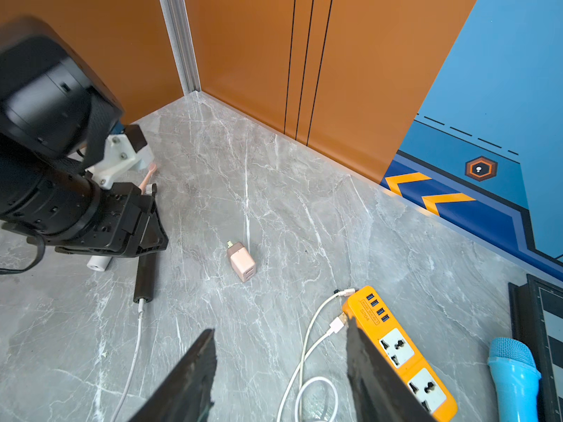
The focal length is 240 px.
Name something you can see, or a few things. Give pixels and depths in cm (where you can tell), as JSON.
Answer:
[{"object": "orange strip", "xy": [402, 350], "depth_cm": 31.3}, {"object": "white cable", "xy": [139, 328]}]

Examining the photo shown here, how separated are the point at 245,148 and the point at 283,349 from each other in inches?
15.89

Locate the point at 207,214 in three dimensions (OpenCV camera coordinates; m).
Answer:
(-0.141, 0.005, 0.452)

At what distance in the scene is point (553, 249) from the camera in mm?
422

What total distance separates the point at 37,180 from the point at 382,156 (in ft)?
1.730

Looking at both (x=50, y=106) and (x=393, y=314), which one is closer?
(x=50, y=106)

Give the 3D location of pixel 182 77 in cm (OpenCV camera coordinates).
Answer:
(-29.2, -36.7, 69.1)

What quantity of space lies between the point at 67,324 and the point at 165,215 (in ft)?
0.641

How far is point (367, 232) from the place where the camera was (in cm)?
45.0

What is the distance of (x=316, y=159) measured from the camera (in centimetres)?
55.8

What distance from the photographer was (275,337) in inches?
13.42

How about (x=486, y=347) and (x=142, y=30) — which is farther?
(x=142, y=30)

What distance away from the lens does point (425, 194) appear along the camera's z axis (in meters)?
0.504

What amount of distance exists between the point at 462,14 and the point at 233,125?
0.478m

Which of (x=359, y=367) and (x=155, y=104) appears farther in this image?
(x=155, y=104)

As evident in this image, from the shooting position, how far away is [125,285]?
1.208 ft

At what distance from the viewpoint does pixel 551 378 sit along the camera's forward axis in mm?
298

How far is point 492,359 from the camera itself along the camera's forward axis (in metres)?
0.318
